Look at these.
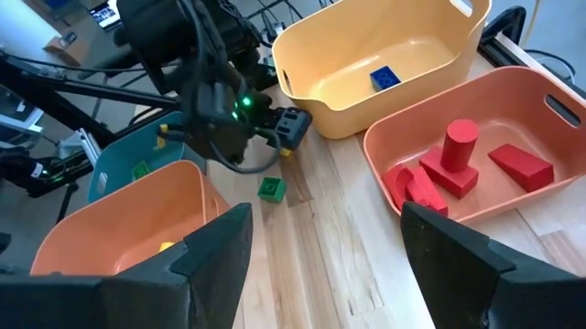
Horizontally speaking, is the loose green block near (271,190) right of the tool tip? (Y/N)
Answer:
N
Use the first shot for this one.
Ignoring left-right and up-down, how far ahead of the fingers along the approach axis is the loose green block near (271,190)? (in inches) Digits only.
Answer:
12.1
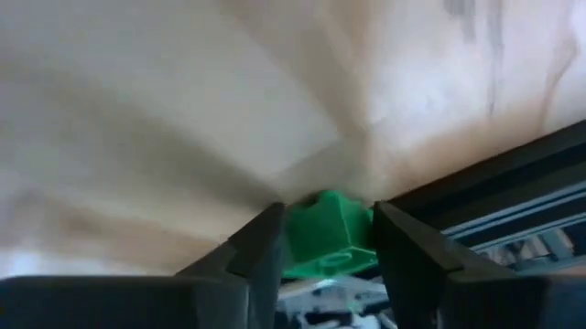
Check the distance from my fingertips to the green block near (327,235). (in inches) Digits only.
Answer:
0.4
